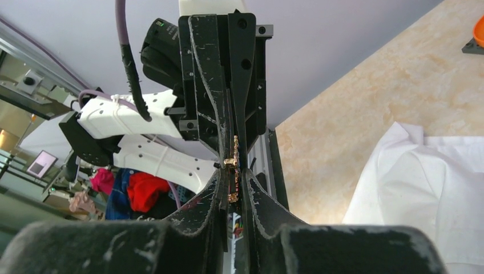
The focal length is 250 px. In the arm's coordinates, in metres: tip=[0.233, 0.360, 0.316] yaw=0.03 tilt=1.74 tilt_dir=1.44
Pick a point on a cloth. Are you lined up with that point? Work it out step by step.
Cloth: at (419, 191)
Where the gripper would land if lowered vertically: (235, 172)
Gap right in the image ≈ 0.076 m
Gap up in the image ≈ 0.074 m (as if seen from straight overhead; perspective puts the point's pixel below the landing spot)
Image right, in the arm's axes = (cos(yaw), sin(yaw)) = (cos(0.03), sin(0.03)) = (1.000, 0.030)
Image up, in the arm's axes = (-sin(yaw), cos(yaw)) = (-0.030, 1.000)
Move = gap right * image right + gap up * image up = 0.076 * (1.000, 0.030) + 0.074 * (-0.030, 1.000) = (0.074, 0.076) m
Target = tip + move = (0.233, 0.360) + (0.074, 0.076) = (0.307, 0.436) m
Distance to move = sqrt(0.074^2 + 0.076^2) = 0.106 m
Lined up (within 0.02 m)? 0.106 >= 0.02, so no
